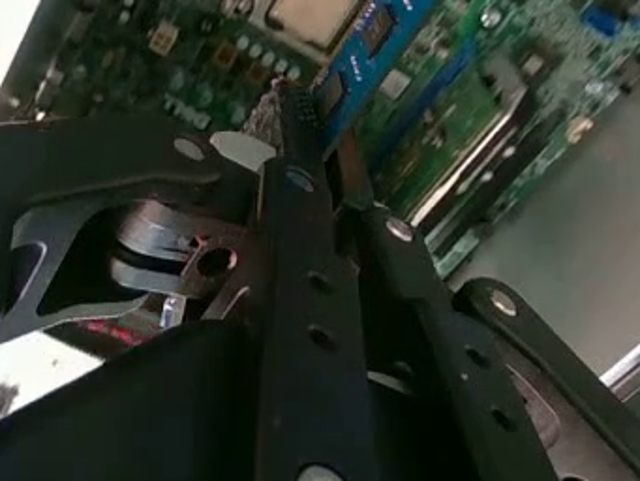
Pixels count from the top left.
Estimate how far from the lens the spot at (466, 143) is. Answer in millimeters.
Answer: 320 mm
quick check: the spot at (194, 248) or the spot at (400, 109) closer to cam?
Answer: The spot at (194, 248)
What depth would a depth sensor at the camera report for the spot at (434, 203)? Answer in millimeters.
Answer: 332 mm
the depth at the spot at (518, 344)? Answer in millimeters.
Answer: 118 mm
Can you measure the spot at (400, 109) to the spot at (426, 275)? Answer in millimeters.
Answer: 271 mm
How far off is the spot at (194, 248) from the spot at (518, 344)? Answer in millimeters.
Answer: 52 mm
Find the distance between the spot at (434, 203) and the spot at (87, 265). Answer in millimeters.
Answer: 239 mm
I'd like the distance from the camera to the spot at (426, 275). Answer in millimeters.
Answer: 122 mm
